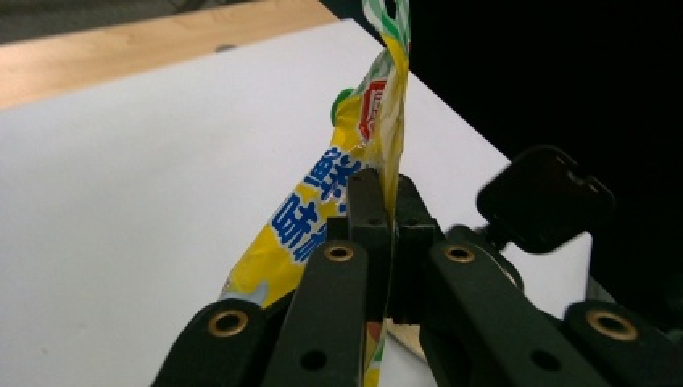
How much further from the camera does pixel x=252, y=62 appear to be than pixel x=174, y=95? Answer in metres. Leave out the unit.
=> 0.073
Pick the farther one: pixel x=103, y=147 or pixel x=219, y=26.
=> pixel x=219, y=26
State how much farther from the camera pixel x=152, y=281 is than pixel x=58, y=344. Answer in metres. Leave out the unit.
=> 0.038
distance pixel x=58, y=344 and pixel x=174, y=95
Answer in metres. Leave out the unit.
=> 0.216
So how far is pixel x=103, y=147 from pixel x=252, y=62? Answer in metres. Leave out the unit.
=> 0.190
camera to pixel x=21, y=165 distance pls
Answer in metres. Leave out the unit.
=> 0.232
